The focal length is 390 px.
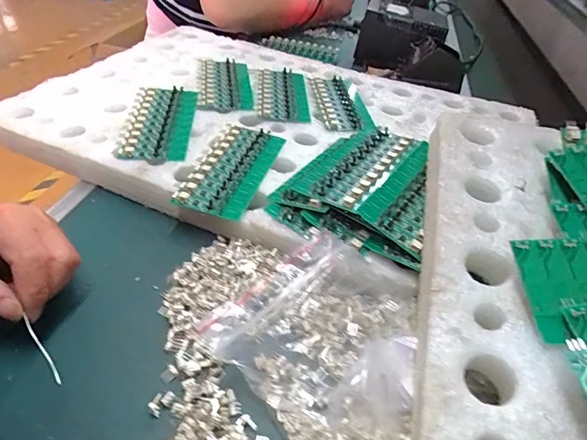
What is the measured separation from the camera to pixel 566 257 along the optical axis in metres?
0.232

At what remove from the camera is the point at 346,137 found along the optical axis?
43.1 centimetres

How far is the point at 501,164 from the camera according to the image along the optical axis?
1.028ft

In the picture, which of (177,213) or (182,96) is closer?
(177,213)

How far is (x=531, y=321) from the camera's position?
21.9 centimetres

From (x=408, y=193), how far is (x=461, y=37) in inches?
35.82

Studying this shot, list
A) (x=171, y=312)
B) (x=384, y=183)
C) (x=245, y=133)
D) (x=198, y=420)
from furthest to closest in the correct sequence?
(x=245, y=133) → (x=384, y=183) → (x=171, y=312) → (x=198, y=420)

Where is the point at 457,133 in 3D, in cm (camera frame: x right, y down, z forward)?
(14.0, -7.4, 33.3)

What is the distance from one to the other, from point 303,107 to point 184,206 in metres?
0.224

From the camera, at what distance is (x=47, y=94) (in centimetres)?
45.2

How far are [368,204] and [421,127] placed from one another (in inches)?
8.57

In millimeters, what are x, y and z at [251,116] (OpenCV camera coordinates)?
(-49, -121, 456)

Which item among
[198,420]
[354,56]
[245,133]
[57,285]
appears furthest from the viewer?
[354,56]

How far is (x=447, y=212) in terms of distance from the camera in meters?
0.271

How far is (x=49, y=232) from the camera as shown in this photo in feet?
0.876

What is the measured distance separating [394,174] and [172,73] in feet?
1.152

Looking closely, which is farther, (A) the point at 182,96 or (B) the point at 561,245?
(A) the point at 182,96

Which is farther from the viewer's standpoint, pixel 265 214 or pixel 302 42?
pixel 302 42

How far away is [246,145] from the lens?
405 millimetres

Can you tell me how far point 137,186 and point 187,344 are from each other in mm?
166

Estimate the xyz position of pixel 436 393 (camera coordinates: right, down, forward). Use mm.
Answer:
(75, 91, 203)

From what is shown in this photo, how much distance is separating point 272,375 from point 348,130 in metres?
0.291

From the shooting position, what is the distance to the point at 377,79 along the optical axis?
0.569 meters
